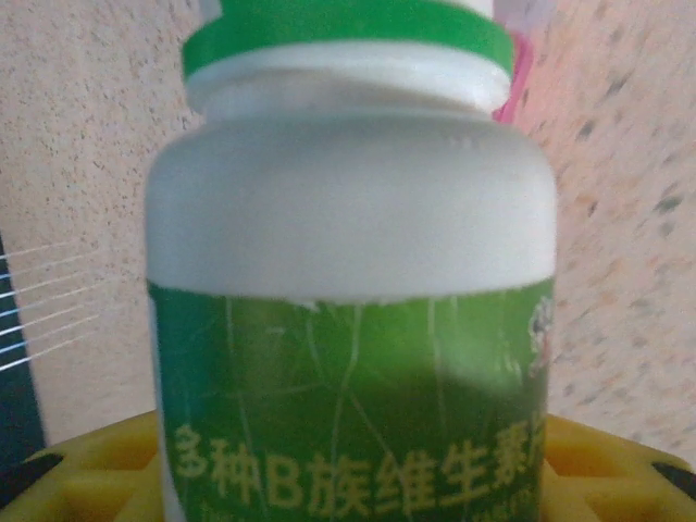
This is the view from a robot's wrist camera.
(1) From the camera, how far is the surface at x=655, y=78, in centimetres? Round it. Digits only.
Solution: 10
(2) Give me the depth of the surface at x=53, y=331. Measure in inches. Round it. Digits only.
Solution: 14
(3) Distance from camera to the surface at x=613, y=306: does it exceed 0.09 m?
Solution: Yes
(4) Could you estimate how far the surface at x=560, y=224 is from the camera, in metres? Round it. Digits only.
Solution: 0.12
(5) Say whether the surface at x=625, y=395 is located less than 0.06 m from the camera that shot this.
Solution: No
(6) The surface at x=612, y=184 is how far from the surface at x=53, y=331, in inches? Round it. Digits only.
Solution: 16
